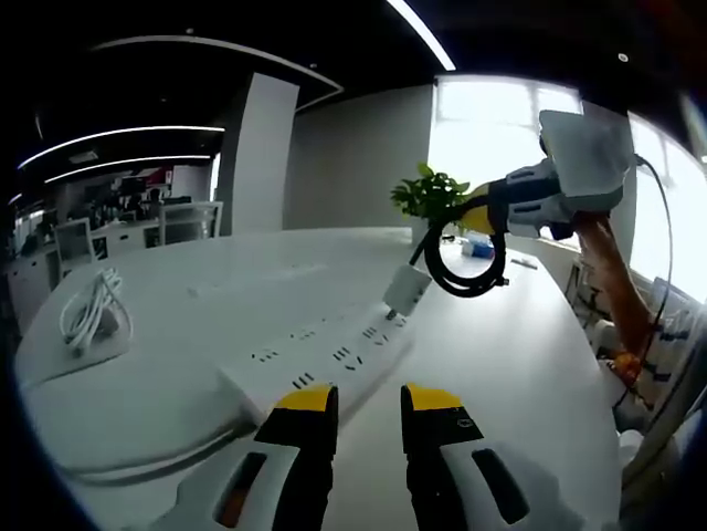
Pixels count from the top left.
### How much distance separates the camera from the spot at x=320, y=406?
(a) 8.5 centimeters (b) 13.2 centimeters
(a)

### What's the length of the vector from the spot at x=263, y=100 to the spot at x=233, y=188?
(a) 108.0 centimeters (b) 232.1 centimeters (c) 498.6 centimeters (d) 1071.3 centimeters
(a)

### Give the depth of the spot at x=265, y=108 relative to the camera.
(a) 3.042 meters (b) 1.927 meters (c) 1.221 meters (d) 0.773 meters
(b)

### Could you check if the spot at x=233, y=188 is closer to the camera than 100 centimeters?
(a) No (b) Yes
(a)

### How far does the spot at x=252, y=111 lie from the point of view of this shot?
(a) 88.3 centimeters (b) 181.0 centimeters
(b)

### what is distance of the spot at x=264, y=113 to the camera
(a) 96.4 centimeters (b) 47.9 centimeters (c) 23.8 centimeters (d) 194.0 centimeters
(d)

